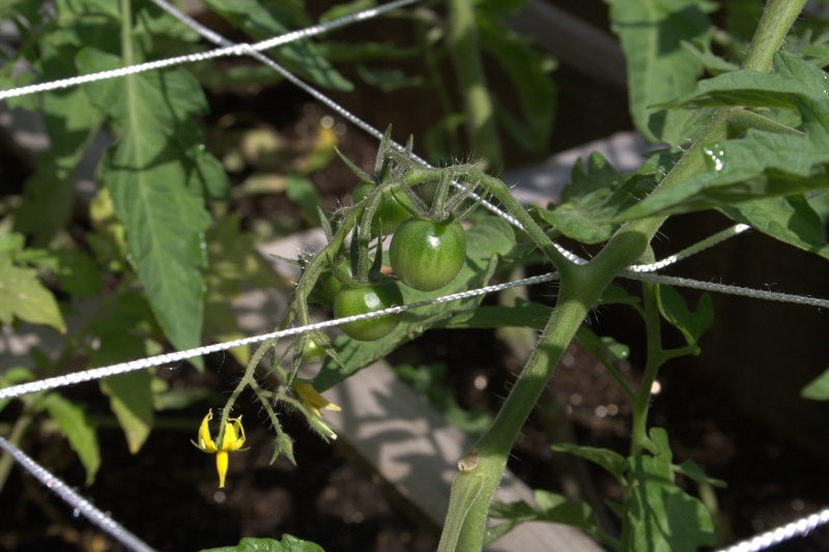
[request] Longest side of the yellow tomato flower located at (227,442) — how long?
[reply] ~0.023 meters
[request] How much distance separates the camera from the fuzzy green stem located at (507,428)?
[reply] ~0.427 meters
[request] What's the grasp width for the yellow tomato flower located at (227,442)?
[reply] ~0.016 meters
